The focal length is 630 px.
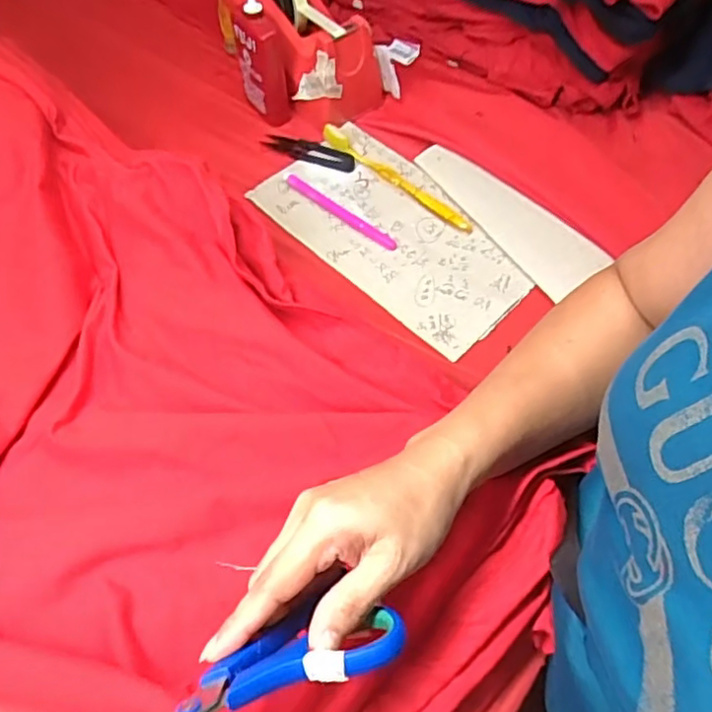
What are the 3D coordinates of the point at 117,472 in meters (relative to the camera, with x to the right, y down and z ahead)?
(-0.155, 0.076, 0.414)

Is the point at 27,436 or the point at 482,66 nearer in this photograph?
the point at 27,436

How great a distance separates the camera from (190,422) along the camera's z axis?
0.423 meters

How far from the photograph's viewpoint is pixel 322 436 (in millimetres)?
420

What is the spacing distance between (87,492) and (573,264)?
0.424 metres

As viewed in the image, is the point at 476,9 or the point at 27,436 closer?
the point at 27,436

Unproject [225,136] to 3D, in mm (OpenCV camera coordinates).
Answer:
(-131, -220, 639)

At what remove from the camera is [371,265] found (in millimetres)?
560

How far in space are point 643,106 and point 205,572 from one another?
23.84 inches

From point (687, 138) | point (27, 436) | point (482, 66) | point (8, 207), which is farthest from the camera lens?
point (482, 66)

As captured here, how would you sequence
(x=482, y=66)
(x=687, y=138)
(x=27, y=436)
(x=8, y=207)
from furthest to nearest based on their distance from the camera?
(x=482, y=66), (x=687, y=138), (x=8, y=207), (x=27, y=436)

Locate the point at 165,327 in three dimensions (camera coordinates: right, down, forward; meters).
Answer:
(-0.140, -0.021, 0.469)

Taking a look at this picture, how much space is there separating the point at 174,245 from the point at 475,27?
41.8 centimetres

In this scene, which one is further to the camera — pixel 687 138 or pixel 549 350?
pixel 687 138

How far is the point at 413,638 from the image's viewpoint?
1.212ft

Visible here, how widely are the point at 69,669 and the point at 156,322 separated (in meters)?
0.238

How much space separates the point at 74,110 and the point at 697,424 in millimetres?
522

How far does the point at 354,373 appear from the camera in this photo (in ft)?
1.438

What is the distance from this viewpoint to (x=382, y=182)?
2.009 ft

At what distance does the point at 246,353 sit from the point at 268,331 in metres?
0.022

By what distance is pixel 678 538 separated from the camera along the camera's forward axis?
0.251m

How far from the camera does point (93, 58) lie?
27.47 inches

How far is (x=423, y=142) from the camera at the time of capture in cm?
62.7
